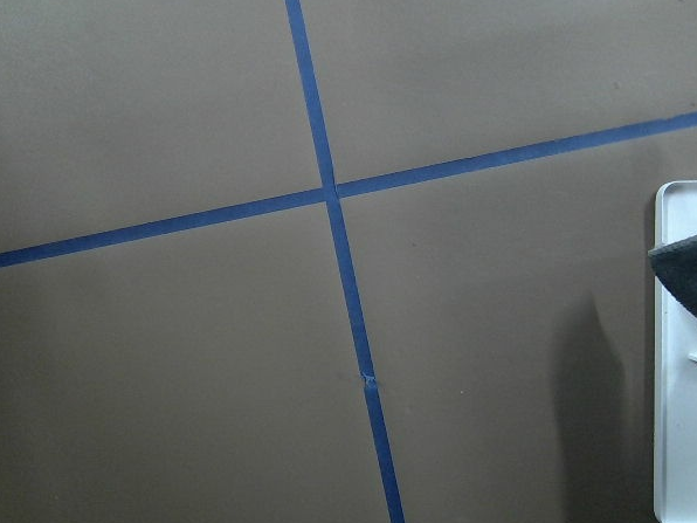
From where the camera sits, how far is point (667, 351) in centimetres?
37.6

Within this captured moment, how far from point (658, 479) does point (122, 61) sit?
0.474m

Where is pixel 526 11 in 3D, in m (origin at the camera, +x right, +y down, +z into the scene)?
(0.121, -0.170, 0.372)

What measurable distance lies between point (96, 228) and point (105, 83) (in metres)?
0.101

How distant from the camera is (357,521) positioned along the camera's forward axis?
38.4 cm

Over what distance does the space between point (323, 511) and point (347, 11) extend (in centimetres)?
35.0

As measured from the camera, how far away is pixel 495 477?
15.03 inches

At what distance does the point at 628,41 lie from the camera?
0.371m

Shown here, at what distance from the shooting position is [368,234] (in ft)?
1.241

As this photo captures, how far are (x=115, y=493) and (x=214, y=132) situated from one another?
266mm

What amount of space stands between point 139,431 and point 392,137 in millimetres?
273

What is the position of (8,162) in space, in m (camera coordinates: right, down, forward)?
(-0.238, -0.070, 0.381)

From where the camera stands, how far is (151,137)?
379mm

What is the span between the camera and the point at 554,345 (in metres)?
0.378

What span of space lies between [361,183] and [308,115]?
59mm

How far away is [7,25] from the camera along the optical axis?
0.379m

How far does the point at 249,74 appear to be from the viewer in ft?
1.235

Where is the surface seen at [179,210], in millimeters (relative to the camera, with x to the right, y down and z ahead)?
(-118, -36, 380)
